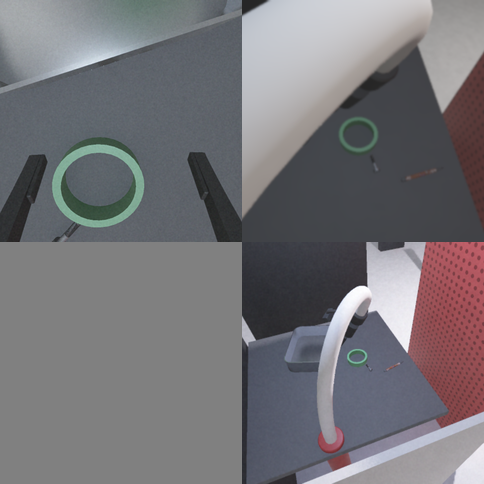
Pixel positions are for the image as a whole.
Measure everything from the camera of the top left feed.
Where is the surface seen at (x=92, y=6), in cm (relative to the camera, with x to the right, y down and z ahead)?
(-2.7, -10.6, 18.6)

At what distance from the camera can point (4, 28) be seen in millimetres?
186

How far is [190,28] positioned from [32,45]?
0.464ft

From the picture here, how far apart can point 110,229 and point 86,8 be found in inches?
9.55

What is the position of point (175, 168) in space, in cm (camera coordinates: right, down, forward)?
(6.3, 5.5, 23.0)

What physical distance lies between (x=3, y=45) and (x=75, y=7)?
76mm

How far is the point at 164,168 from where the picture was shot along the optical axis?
230mm

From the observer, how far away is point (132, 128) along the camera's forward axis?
217 mm

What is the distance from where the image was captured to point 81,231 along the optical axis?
0.790 ft

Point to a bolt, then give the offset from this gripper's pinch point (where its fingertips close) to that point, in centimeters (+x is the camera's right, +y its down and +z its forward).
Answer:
(67,233), offset (-5.9, 10.6, 10.9)

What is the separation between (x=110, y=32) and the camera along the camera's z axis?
0.192 metres

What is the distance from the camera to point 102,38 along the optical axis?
0.193m

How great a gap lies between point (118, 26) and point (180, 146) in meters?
0.142

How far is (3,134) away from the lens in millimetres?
210

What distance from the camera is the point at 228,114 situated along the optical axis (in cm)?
22.0
